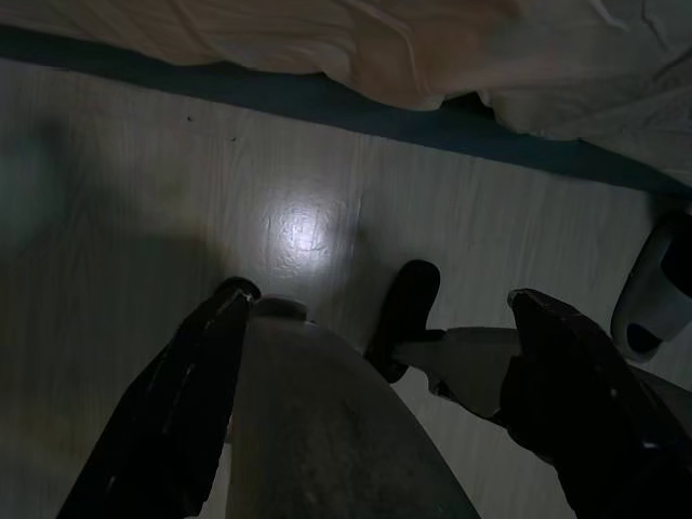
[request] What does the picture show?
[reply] A dim view from above of a pale wood-look floor with a patch of reflected light, rumpled light fabric along the top, dark gripper jaws at the bottom, and a dark and grey object at the right edge.
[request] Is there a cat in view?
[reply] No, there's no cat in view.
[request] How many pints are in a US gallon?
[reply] 8 pints
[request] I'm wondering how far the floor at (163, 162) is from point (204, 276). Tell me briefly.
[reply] Straight-line distance, point (204, 276) to the floor at (163, 162): 15.6 centimeters.
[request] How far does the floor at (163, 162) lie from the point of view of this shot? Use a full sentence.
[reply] The floor at (163, 162) appears at a camera distance of 56.6 centimeters.
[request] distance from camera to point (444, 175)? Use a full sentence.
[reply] The distance from the camera to point (444, 175) is 65.4 centimeters.
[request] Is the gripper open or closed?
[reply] It's open.
